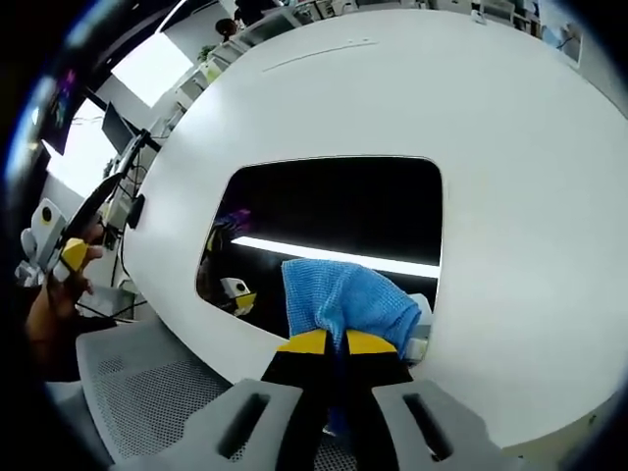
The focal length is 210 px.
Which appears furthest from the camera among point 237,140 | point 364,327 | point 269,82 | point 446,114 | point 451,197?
point 269,82

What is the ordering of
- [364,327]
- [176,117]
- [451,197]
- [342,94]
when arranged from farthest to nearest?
[176,117]
[342,94]
[451,197]
[364,327]

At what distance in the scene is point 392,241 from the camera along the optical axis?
14.0 centimetres

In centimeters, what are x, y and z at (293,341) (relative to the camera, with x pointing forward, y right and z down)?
(9.4, -1.5, 5.2)

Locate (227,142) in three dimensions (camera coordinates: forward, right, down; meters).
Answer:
(0.281, -0.157, -0.155)

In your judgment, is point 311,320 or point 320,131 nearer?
point 311,320

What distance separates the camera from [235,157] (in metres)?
0.252

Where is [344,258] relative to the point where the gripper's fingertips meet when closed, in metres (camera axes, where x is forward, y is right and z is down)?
(0.020, 0.003, -0.041)

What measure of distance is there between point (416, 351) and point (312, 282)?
82 mm

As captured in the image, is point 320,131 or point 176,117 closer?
point 320,131

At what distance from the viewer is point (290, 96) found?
26.3cm

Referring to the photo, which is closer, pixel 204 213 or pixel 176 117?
pixel 204 213

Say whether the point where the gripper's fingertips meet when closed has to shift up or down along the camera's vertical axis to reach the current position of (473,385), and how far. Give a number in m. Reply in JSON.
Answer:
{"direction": "down", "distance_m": 0.047}

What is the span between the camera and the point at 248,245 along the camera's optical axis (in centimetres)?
18.5

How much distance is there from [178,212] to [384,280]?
322mm

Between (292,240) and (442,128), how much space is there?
179 millimetres

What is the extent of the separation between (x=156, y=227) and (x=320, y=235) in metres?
0.348

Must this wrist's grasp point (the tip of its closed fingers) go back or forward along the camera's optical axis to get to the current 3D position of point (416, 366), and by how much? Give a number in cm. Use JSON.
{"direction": "back", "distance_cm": 1.9}

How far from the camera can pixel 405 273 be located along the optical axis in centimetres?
12.9

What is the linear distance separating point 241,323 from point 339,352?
10.8cm

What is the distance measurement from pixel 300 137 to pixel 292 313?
0.187 metres

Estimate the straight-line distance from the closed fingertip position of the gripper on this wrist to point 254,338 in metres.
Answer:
0.081

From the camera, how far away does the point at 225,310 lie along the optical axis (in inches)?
6.81

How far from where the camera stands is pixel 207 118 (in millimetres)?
386

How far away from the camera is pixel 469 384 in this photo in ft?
0.292

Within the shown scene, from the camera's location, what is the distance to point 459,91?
16.4 centimetres

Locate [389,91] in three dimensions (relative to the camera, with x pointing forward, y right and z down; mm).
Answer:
(197, 79, -181)
